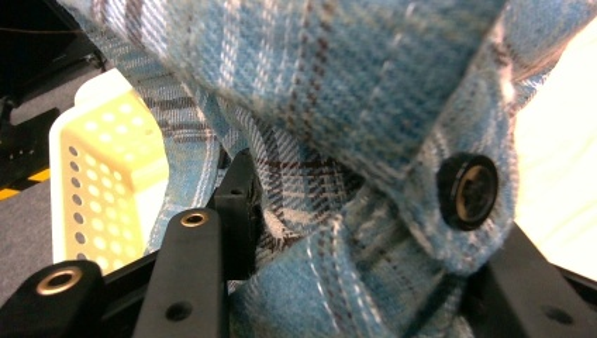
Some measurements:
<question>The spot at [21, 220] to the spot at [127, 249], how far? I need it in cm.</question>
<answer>105.8 centimetres</answer>
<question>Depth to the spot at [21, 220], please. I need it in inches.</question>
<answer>38.1 inches</answer>
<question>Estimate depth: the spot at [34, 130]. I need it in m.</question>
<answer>1.161 metres</answer>
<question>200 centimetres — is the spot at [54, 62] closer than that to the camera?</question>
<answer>yes</answer>
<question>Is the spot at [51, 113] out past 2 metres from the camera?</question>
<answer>no</answer>
